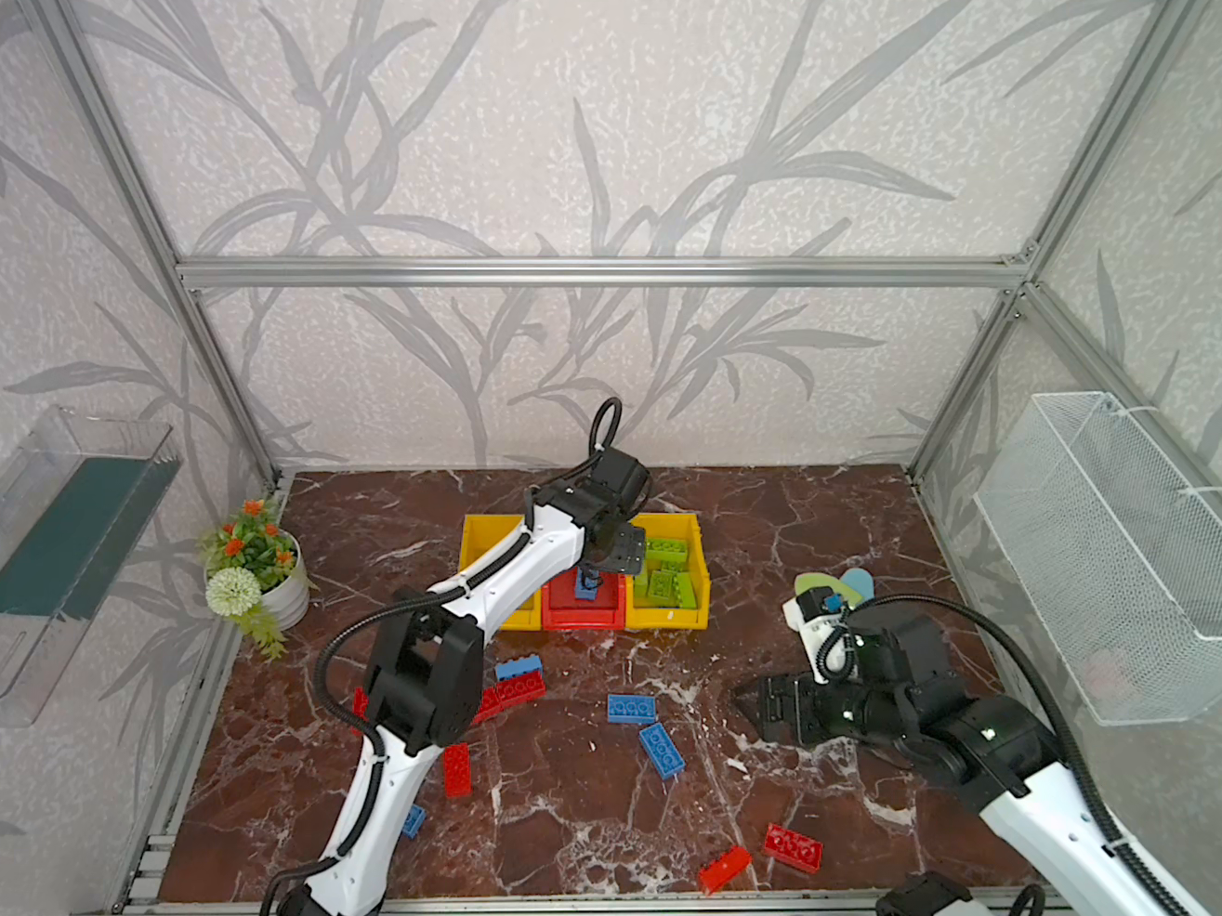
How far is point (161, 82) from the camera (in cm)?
79.6
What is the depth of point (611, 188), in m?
0.897
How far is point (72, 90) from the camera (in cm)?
76.6
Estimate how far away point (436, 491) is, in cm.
121.3
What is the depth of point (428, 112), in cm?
82.6
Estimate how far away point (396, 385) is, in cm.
113.5
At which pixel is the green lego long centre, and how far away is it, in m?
(669, 588), 1.033 m
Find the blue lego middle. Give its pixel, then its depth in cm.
(635, 709), 92.5 cm
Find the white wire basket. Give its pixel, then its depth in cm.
(1139, 629), 77.9 cm
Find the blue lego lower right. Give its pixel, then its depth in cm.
(665, 754), 87.8 cm
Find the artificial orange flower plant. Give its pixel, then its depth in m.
(248, 560), 0.924 m
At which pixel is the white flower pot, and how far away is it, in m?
(289, 598), 0.953 m
